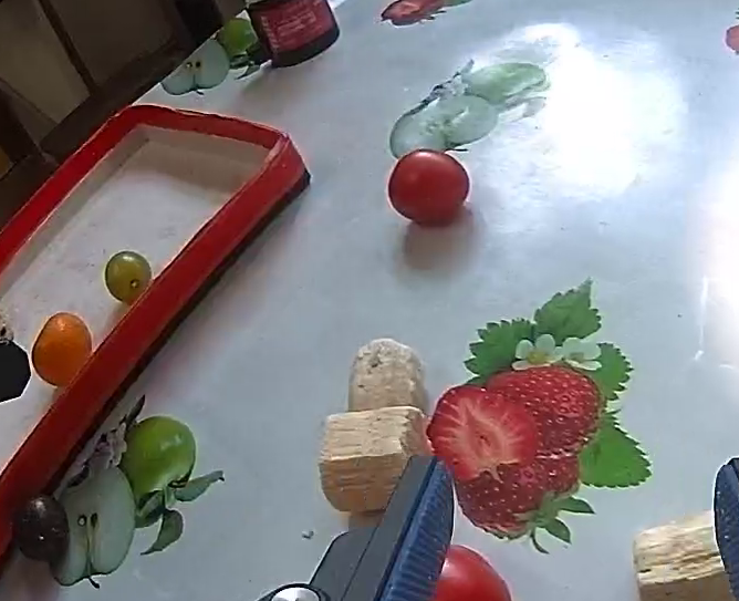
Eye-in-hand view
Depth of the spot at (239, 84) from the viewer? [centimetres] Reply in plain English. The z-distance from the camera to the spot at (239, 84) is 50.0 cm.
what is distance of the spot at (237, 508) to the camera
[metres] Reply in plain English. The spot at (237, 508) sits 0.241 m from the camera.
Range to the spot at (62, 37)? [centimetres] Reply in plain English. The spot at (62, 37) sits 189.4 cm from the camera.
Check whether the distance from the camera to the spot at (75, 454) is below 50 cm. Yes
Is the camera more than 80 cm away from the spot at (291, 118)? No
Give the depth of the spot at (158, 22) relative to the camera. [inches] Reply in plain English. Seen from the camera, the spot at (158, 22) lies at a depth of 82.5 in.
